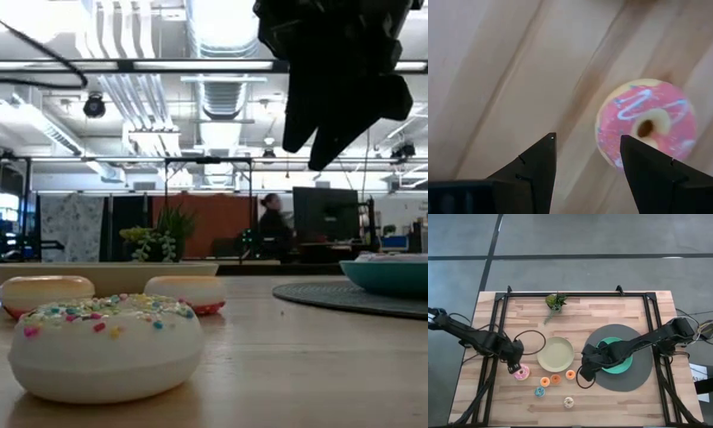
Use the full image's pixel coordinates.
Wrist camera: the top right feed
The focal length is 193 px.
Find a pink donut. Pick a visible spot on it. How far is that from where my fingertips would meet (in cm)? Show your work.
Where the fingertips would meet: at (592, 142), depth: about 11.0 cm
Pink donut: at (647, 121), depth: about 15.7 cm
Forward = object depth - fingertip depth = 15.7 - 11.0 = 4.7 cm
Right of the fingertips: about 5.0 cm
Down from the fingertips: about -0.9 cm
Straight-line distance = sqrt(forward^2 + right^2 + down^2) = sqrt(4.7^2 + 5.0^2 + (-0.9)^2) = 6.9 cm
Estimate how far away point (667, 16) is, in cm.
15.2
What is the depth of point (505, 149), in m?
0.17
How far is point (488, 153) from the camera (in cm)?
16.4
